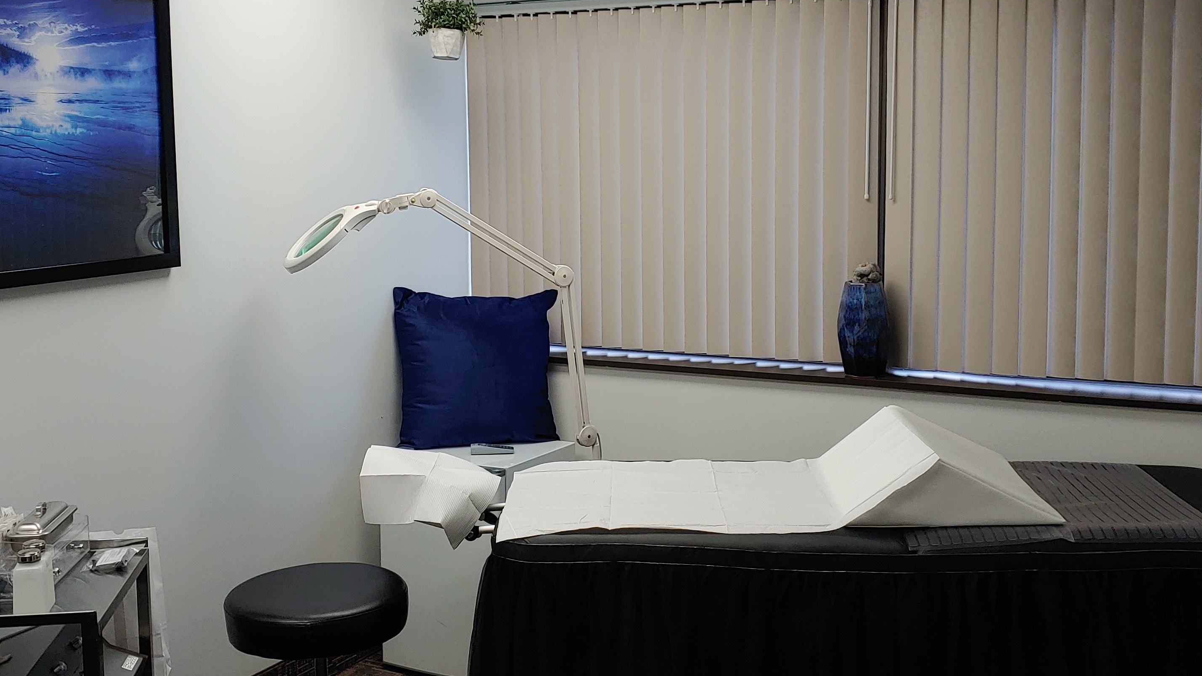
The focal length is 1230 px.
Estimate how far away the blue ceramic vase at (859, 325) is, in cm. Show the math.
Opposite edges: (863, 263), (863, 375)
Real size: about 34.7 cm
Size in the image = 375 - 263 = 112 px
Distance = focal length * real size / size in the image = 1230 * 34.7 / 112 = 381.1 cm
